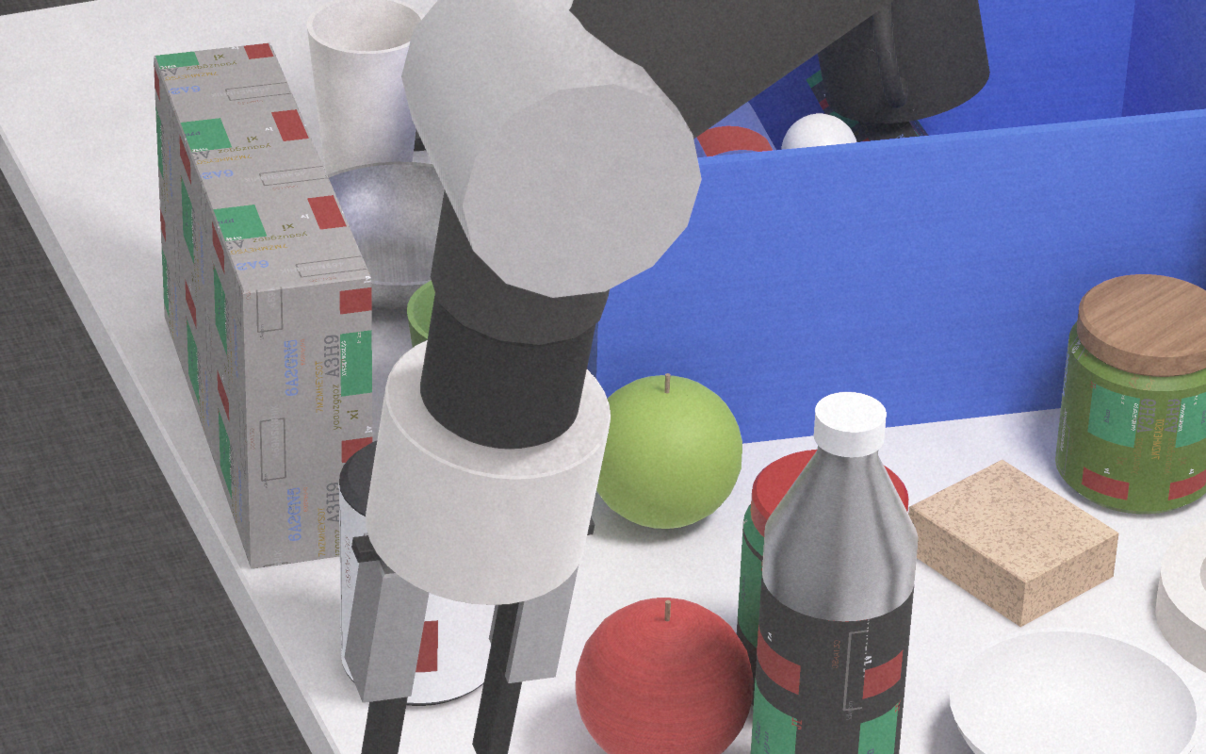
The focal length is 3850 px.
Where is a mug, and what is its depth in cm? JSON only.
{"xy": [907, 61], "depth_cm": 203.6}
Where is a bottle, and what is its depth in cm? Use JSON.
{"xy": [836, 597], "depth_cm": 164.4}
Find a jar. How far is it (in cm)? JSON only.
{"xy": [1136, 396], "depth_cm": 189.7}
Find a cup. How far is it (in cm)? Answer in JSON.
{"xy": [362, 80], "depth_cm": 211.1}
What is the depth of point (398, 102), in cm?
212.7
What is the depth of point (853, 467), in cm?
163.1
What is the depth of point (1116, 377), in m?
1.898
